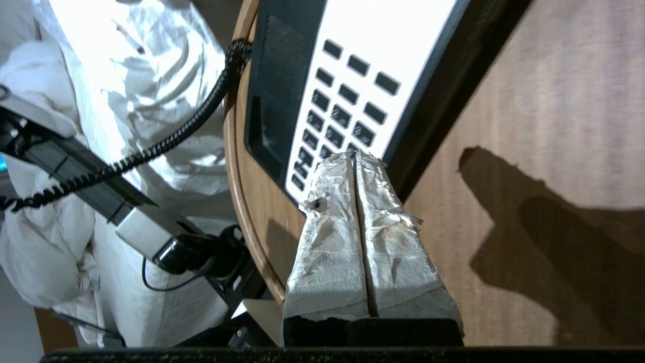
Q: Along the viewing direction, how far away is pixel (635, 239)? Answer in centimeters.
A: Approximately 13.3cm.
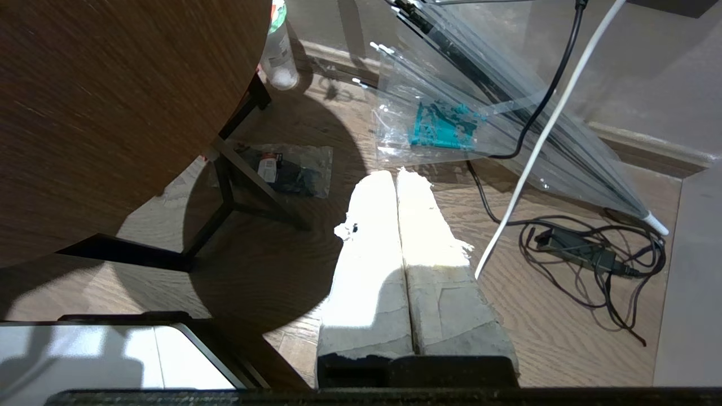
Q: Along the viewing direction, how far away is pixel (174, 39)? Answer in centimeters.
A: Approximately 17.9cm.
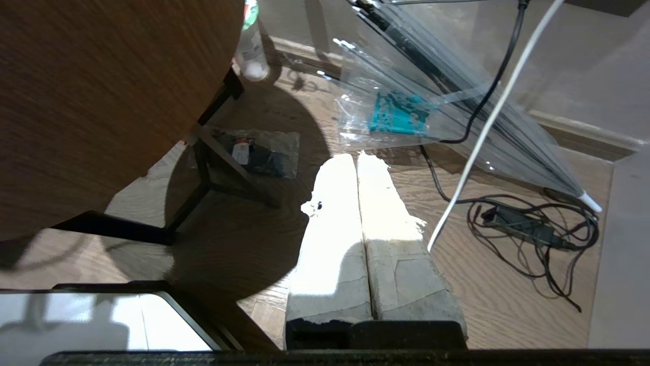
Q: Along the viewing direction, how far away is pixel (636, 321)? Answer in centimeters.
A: Approximately 52.4cm.
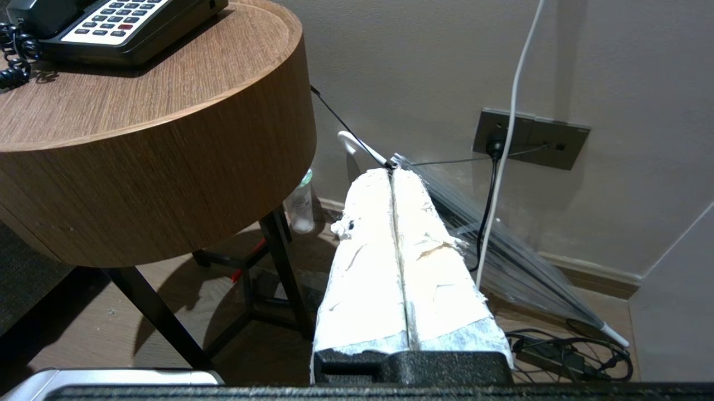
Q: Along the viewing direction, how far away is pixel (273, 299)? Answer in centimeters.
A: Approximately 81.5cm.
